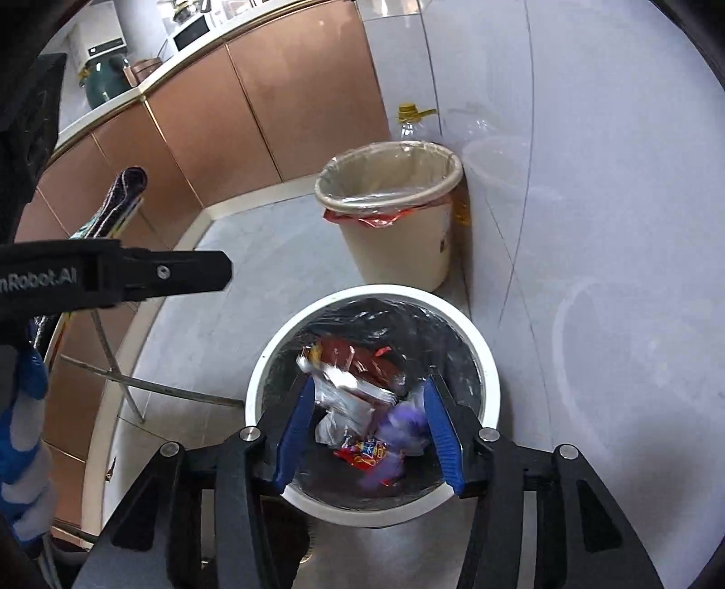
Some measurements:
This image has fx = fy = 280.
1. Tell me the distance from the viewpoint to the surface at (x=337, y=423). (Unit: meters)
around 0.341 meters
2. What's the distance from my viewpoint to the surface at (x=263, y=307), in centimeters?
around 70.9 centimeters
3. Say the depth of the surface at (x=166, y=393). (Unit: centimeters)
around 43.9 centimeters
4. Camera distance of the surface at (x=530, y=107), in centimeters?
around 12.7 centimeters
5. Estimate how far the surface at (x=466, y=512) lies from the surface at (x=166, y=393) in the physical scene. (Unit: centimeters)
around 59.9 centimeters
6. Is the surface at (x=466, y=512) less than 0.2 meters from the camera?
no
